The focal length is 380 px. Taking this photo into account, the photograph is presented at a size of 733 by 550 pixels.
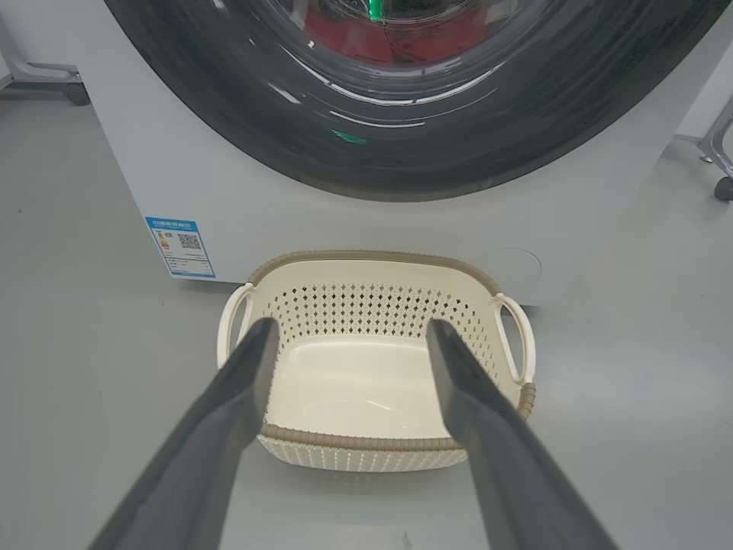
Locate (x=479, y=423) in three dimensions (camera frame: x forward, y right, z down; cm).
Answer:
(7.9, 2.4, 3.1)

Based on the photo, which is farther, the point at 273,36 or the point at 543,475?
the point at 273,36

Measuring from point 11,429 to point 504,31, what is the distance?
0.652m

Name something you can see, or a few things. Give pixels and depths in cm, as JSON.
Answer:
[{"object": "white washing machine", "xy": [298, 222], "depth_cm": 44.2}, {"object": "blue label", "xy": [180, 247], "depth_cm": 49.1}, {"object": "basket", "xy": [368, 256], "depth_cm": 43.3}, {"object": "red clothes", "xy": [360, 39], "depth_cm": 33.3}]

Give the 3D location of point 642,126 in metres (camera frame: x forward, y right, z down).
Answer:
(0.332, 0.250, -0.134)

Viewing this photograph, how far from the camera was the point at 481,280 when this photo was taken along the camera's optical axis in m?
0.413

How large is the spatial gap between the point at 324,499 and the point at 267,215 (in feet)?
1.024

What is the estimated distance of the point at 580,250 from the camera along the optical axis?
1.489 ft

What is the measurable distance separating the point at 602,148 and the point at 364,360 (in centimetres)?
35.1

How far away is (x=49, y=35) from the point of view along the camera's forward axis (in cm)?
76.1

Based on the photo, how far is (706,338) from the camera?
0.561m

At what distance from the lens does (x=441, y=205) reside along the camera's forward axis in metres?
0.410

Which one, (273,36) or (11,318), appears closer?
(273,36)

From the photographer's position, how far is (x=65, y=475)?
0.380 metres

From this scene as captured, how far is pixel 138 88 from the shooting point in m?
0.334

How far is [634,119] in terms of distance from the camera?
12.86 inches

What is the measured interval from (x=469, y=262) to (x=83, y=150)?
2.781ft

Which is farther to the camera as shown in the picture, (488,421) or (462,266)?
(462,266)
